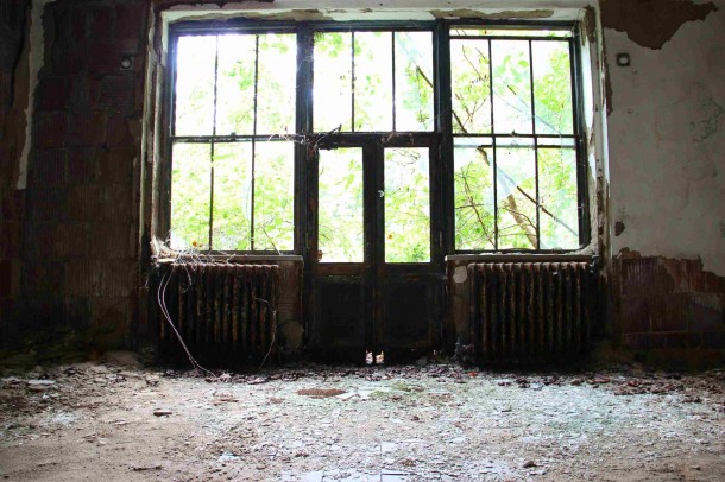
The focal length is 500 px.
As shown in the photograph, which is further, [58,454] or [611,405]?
[611,405]

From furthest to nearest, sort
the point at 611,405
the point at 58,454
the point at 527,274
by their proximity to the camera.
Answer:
1. the point at 527,274
2. the point at 611,405
3. the point at 58,454

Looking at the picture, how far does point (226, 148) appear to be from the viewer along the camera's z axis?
12.0 feet

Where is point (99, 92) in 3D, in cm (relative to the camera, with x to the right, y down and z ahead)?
(-183, -104, 350)

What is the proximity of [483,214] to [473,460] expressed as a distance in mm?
2172

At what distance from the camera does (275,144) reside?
11.9ft

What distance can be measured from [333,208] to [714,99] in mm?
2672

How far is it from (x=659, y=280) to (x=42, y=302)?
408cm

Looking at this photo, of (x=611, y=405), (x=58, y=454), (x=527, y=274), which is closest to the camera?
(x=58, y=454)

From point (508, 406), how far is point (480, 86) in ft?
7.51

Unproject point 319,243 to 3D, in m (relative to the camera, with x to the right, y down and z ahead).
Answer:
(-0.31, 0.02, 3.58)

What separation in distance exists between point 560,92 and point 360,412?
276 centimetres

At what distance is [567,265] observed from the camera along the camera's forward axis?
3301 mm

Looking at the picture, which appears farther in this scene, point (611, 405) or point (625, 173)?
point (625, 173)

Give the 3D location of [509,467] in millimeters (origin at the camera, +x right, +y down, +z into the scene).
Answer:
(466, 718, 1598)

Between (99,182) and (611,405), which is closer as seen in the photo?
(611,405)

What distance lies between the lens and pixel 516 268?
330 centimetres

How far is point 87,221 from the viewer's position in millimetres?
3402

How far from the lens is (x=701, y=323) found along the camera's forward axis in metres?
3.26

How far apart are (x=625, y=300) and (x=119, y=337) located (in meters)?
3.34

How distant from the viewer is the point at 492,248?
3572 millimetres

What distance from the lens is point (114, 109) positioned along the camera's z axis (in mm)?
3484

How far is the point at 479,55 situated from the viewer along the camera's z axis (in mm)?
3666
